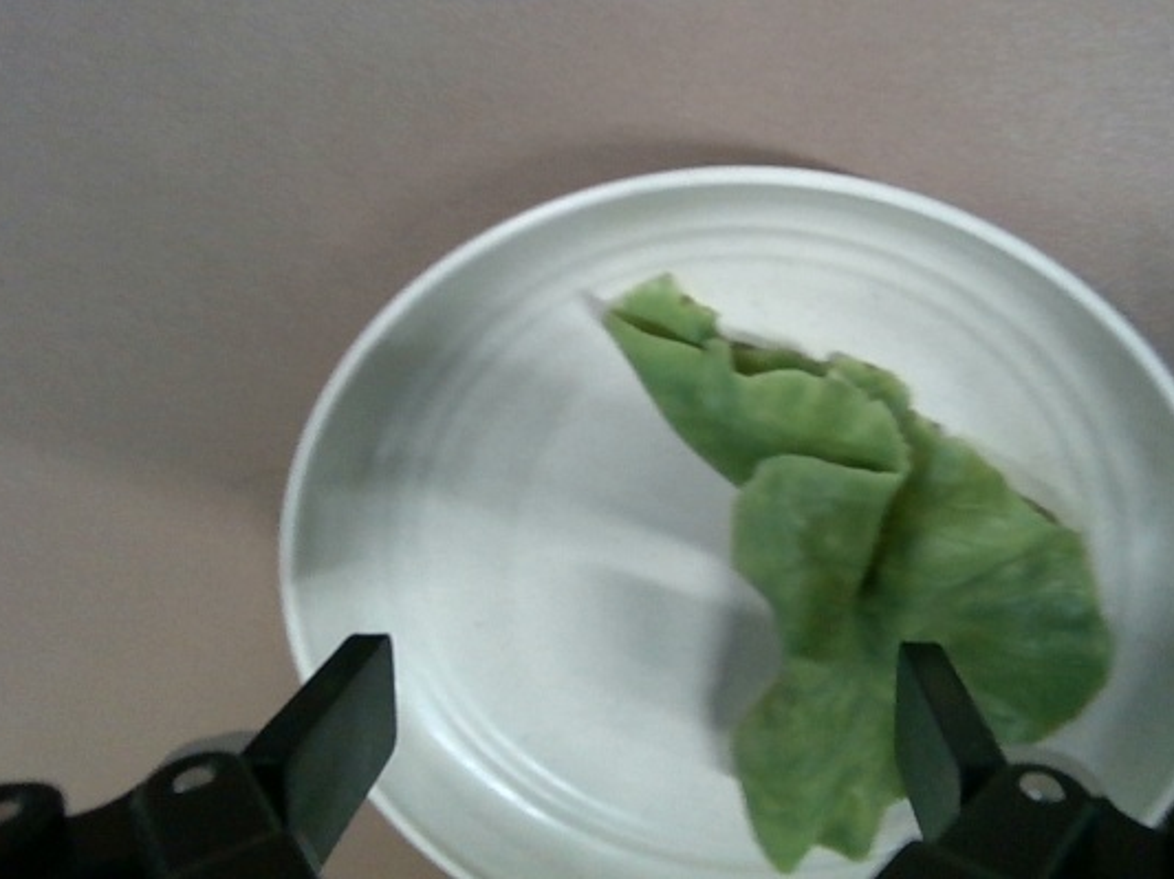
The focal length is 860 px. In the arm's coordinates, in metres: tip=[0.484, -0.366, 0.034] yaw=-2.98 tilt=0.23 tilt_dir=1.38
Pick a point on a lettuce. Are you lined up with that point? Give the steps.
Lettuce: at (871, 571)
Where the gripper would land: (668, 579)
Offset right in the image ≈ 0.044 m
Offset up in the image ≈ 0.013 m
Image right, in the arm's axes = (cos(yaw), sin(yaw)) = (cos(-2.98), sin(-2.98)) = (-0.987, -0.161)
Image up, in the arm's axes = (-sin(yaw), cos(yaw)) = (0.161, -0.987)
Move = offset right × image right + offset up × image up = 0.044 × (-0.987, -0.161) + 0.013 × (0.161, -0.987) = (-0.041, -0.020) m
New position = tip + move = (0.484, -0.366) + (-0.041, -0.020) = (0.443, -0.386) m
Distance to move = √((-0.041)² + (-0.020)²) = 0.046 m
Lined up (within 0.02 m)? 0.046 ≥ 0.02, so no
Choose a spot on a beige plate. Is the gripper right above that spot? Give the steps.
Beige plate: at (474, 483)
Where the gripper would land: (668, 579)
Offset right in the image ≈ -0.043 m
Offset up in the image ≈ 0.025 m
Image right, in the arm's axes = (cos(yaw), sin(yaw)) = (cos(-2.98), sin(-2.98)) = (-0.987, -0.161)
Image up, in the arm's axes = (-sin(yaw), cos(yaw)) = (0.161, -0.987)
Move = offset right × image right + offset up × image up = -0.043 × (-0.987, -0.161) + 0.025 × (0.161, -0.987) = (0.046, -0.018) m
New position = tip + move = (0.484, -0.366) + (0.046, -0.018) = (0.530, -0.384) m
Distance to move = √(0.046² + (-0.018)²) = 0.049 m
Lined up (within 0.02 m)? 0.049 ≥ 0.02, so no
